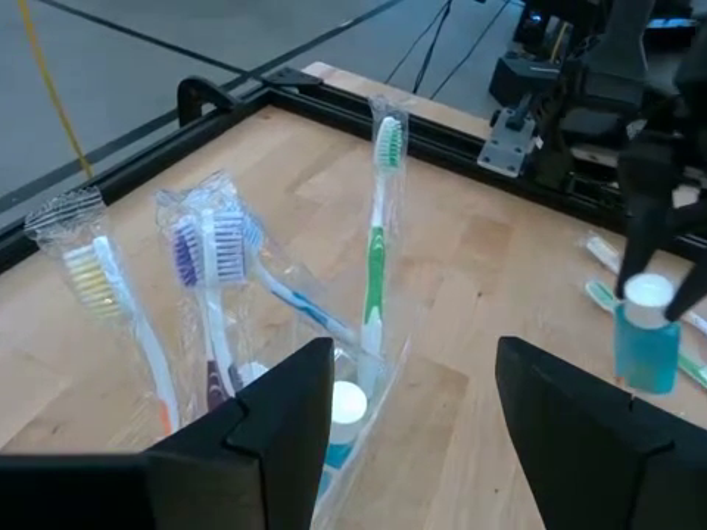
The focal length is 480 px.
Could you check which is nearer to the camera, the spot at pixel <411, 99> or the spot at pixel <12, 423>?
the spot at pixel <12, 423>

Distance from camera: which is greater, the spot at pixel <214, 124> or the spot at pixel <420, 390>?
the spot at pixel <214, 124>

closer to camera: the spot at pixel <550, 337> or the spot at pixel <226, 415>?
the spot at pixel <226, 415>

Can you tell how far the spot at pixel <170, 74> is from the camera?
about 2.52 meters

